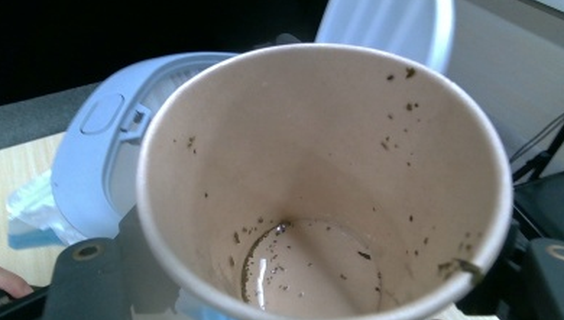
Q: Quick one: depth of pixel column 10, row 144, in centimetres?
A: 132.1 cm
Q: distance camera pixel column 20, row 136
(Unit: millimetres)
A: 1355 mm
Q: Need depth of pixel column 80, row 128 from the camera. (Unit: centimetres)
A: 20.2 cm
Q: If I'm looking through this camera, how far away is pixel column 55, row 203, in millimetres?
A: 170 mm
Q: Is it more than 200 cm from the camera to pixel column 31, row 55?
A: no
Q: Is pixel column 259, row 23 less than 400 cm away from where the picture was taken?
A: yes
